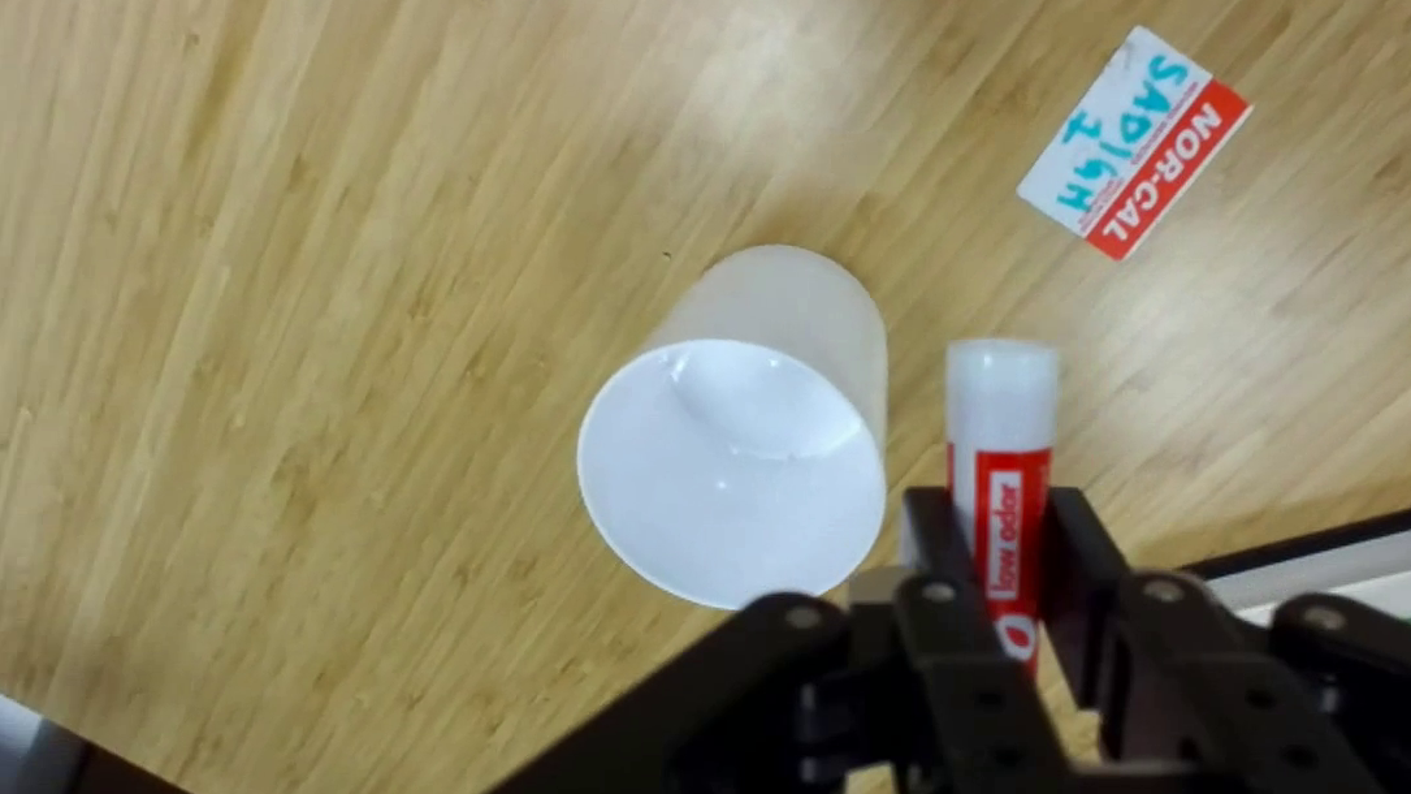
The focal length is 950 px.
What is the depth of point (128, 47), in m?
0.273
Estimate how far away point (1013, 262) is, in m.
0.279
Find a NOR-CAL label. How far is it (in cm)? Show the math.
Location: (1155, 119)
Edge pixels: (1076, 107), (1186, 186)
Apparent span = √((1186 - 1076)² + (186 - 107)²) = 135 px
Real span ≈ 3.8 cm
Depth = focal length · real span / apparent span = 950 · 3.8 / 135 = 26.7 cm
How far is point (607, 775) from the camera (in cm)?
9.2
